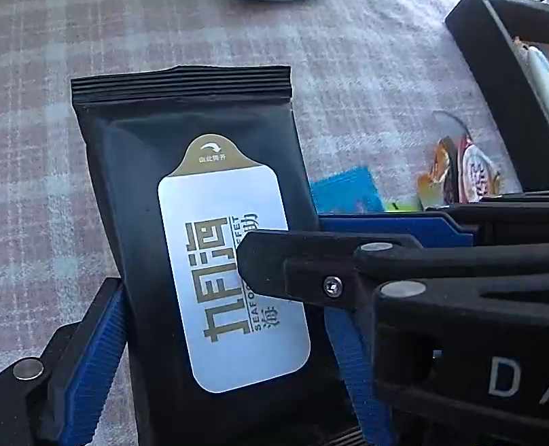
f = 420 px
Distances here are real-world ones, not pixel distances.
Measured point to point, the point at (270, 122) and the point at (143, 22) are 0.133 metres apart.
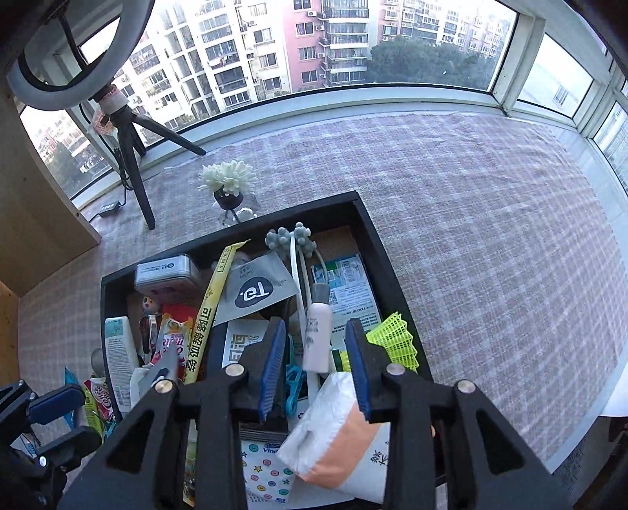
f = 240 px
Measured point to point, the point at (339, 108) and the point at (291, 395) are 0.439 metres apart.
